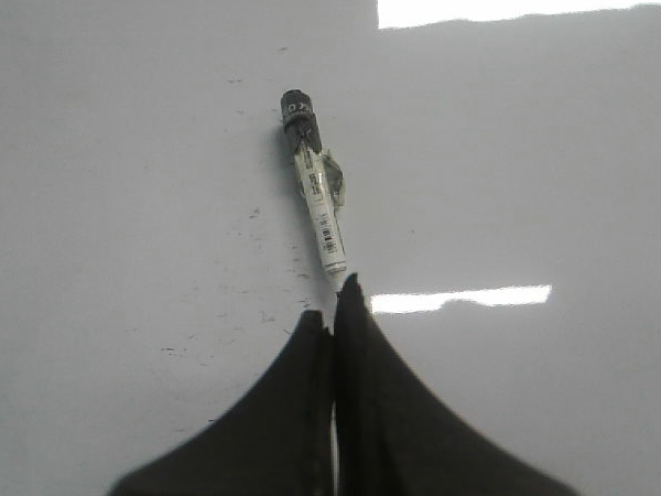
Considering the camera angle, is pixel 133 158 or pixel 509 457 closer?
pixel 509 457

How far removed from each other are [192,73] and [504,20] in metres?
0.215

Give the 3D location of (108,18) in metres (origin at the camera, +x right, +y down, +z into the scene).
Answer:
(-0.150, -0.156, 0.368)

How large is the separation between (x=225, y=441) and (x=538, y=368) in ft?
0.987

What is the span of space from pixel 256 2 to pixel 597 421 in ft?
1.129

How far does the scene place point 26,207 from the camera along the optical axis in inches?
13.73

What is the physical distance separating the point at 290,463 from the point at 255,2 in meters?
0.366

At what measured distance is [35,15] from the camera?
1.206 feet

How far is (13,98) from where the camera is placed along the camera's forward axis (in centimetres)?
35.9

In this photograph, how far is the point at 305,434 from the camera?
0.070 meters

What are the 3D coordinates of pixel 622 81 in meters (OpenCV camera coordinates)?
(0.196, -0.112, 0.361)

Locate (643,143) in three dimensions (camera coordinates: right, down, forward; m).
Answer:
(0.205, -0.068, 0.354)

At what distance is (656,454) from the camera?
32.0 centimetres

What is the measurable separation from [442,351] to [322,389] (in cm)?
25.1

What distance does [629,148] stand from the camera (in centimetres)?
35.4

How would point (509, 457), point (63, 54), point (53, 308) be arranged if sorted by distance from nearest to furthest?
1. point (509, 457)
2. point (53, 308)
3. point (63, 54)

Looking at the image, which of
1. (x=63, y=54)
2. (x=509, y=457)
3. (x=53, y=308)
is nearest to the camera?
(x=509, y=457)

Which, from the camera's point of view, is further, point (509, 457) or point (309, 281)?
point (309, 281)

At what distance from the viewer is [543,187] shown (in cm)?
35.0

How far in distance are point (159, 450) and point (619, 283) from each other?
29.6cm

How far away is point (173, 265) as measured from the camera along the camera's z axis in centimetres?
34.3

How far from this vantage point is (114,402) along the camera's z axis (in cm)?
33.1

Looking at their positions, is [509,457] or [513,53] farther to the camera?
[513,53]
